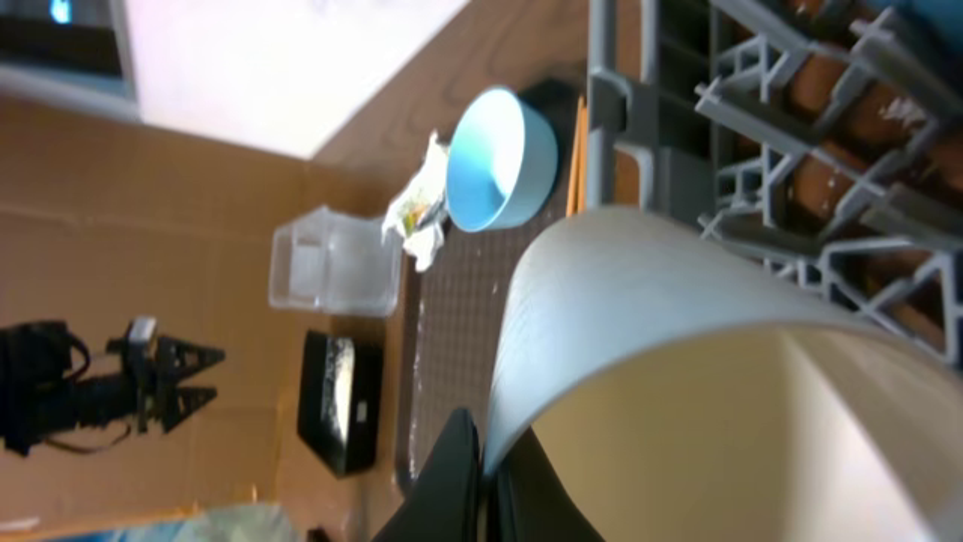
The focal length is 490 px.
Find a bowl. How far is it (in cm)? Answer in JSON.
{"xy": [503, 151], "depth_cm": 45.0}
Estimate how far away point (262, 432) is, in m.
1.116
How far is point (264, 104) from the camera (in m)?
0.909
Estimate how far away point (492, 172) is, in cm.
46.3
